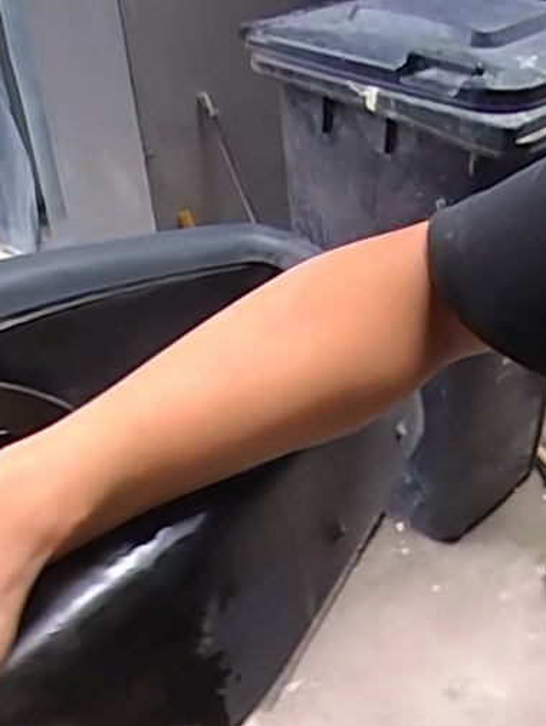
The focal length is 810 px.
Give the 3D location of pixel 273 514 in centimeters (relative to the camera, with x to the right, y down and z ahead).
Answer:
(0.0, 6.7, 36.8)

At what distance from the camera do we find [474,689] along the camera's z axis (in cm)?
148.5

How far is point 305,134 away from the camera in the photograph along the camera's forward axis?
136.8 centimetres

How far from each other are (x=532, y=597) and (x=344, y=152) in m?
0.931

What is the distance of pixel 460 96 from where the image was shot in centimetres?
109.8

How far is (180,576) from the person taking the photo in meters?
0.319

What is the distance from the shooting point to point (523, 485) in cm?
180.4

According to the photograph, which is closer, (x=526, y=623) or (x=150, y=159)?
(x=526, y=623)

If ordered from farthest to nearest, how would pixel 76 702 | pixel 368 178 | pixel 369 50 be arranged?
pixel 368 178 → pixel 369 50 → pixel 76 702

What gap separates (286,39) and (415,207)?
1.170 feet

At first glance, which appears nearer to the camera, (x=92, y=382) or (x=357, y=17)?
(x=92, y=382)

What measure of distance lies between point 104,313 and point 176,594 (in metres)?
0.194

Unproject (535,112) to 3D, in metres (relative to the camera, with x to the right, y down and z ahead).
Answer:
(0.360, -0.345, 1.089)

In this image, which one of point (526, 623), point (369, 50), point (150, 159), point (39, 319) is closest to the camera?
point (39, 319)

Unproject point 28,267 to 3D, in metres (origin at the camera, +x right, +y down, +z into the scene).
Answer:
(-0.132, -0.052, 0.440)

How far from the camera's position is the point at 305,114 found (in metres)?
1.337

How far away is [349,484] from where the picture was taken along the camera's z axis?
0.437 m

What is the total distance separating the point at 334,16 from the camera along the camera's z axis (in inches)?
52.42

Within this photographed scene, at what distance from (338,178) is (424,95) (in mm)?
331

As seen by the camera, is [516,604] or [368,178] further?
[516,604]

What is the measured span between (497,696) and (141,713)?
131.2cm

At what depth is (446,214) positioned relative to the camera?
0.374m
